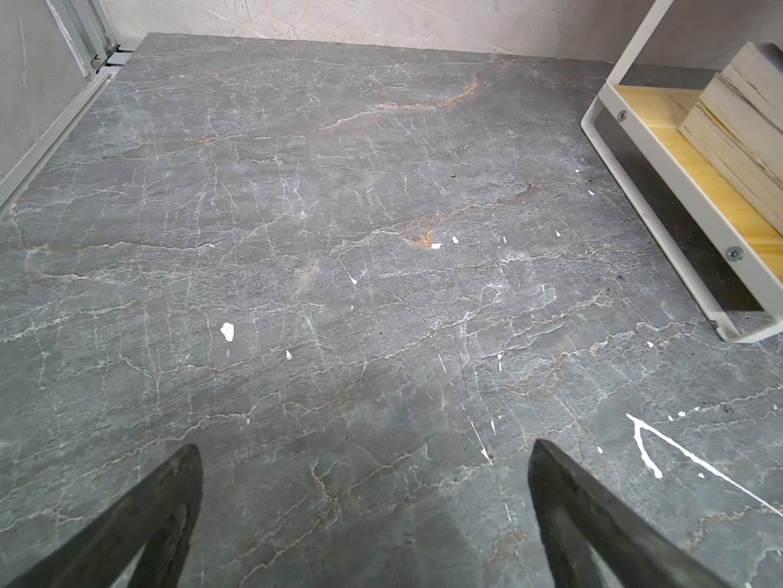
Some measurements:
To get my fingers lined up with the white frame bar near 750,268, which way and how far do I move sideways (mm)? Right 198 millimetres.
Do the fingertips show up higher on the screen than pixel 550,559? Yes.
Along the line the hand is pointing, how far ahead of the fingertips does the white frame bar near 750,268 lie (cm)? 9.1 centimetres.
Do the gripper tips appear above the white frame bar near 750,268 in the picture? No.
